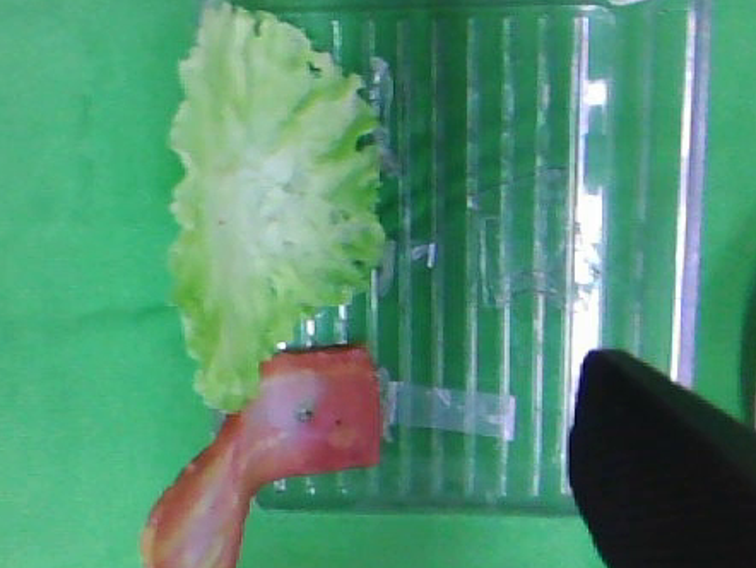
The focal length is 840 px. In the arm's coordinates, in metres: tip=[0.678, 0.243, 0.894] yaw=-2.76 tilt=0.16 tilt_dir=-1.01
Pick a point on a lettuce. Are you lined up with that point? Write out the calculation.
Lettuce: at (279, 240)
Where the gripper would land: (275, 197)
Offset right in the picture ~ 0.002 m
Offset up in the picture ~ -0.015 m
Picture right, in the arm's axes = (cos(yaw), sin(yaw)) = (cos(-2.76), sin(-2.76)) = (-0.928, -0.372)
Picture up, in the arm's axes = (-sin(yaw), cos(yaw)) = (0.372, -0.928)
Move = offset right * picture right + offset up * picture up = 0.002 * (-0.928, -0.372) + (-0.015) * (0.372, -0.928) = (-0.007, 0.013) m
New position = tip + move = (0.678, 0.243) + (-0.007, 0.013) = (0.671, 0.256) m
Length of the move = sqrt((-0.007)**2 + 0.013**2) = 0.015 m
Lined up (within 0.02 m)? 0.015 < 0.02, so yes
